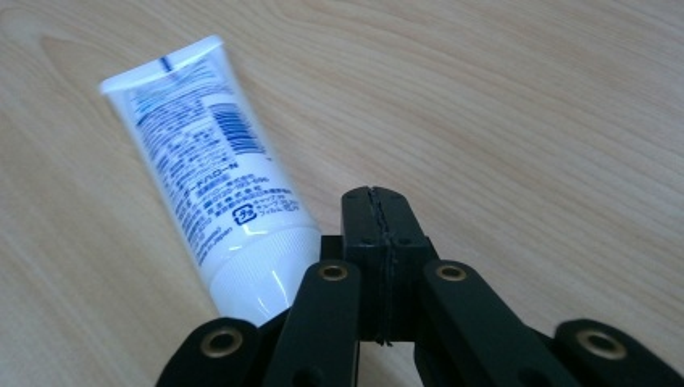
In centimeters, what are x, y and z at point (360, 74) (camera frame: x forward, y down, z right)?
(17.7, -6.0, 1.0)

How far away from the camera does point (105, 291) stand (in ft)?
0.426

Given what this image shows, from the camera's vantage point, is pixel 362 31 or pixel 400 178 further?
pixel 362 31

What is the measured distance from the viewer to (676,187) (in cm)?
14.4

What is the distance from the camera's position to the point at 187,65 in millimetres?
166

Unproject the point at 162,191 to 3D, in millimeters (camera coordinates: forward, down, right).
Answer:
(141, -1, -72)

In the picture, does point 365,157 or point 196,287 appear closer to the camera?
point 196,287

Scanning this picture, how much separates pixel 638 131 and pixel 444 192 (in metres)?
0.096

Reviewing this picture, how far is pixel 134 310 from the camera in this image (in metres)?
0.126

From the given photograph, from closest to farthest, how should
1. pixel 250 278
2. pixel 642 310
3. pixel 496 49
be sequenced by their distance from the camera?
pixel 250 278, pixel 642 310, pixel 496 49

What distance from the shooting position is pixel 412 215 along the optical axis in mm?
91

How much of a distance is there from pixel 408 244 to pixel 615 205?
11.5 cm

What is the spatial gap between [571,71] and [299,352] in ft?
0.634

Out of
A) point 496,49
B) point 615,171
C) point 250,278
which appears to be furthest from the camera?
point 496,49

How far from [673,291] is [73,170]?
0.802ft

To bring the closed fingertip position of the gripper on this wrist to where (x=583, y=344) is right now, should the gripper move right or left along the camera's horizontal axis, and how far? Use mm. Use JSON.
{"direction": "right", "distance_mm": 29}

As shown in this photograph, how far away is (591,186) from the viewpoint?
0.145m

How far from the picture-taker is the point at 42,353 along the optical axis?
120 mm

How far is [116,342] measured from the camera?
0.399 feet

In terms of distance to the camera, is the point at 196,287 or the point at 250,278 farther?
the point at 196,287

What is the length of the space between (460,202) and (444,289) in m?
0.085

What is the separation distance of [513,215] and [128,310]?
0.495ft

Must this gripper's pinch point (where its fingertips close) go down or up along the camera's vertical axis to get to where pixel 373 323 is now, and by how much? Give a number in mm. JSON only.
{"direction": "down", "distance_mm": 22}

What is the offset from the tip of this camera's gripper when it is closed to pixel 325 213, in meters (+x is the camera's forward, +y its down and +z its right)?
(0.030, 0.002, -0.015)

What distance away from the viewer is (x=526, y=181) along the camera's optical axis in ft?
0.482

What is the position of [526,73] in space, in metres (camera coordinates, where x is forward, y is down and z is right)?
(0.175, -0.060, 0.093)

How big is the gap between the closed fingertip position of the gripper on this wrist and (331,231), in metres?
0.030
